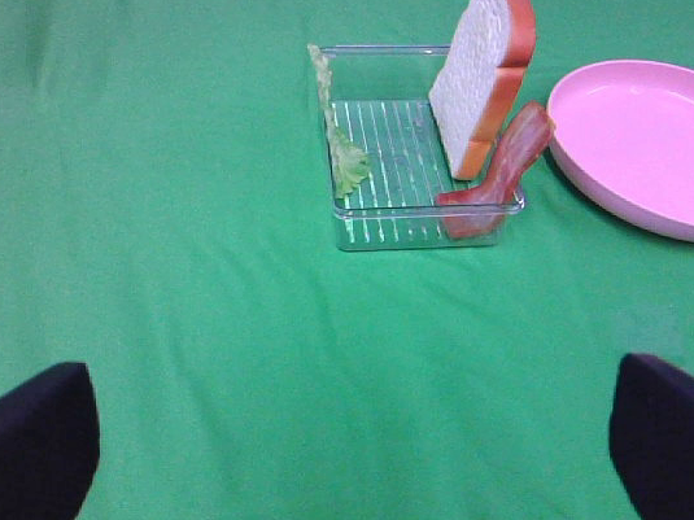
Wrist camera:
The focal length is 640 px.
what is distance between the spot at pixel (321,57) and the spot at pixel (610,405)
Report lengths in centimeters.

34.2

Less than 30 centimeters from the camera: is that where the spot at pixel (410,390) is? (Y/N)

N

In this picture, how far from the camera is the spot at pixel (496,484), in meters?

0.367

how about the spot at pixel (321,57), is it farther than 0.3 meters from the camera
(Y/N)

Y

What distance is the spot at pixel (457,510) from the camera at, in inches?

14.1

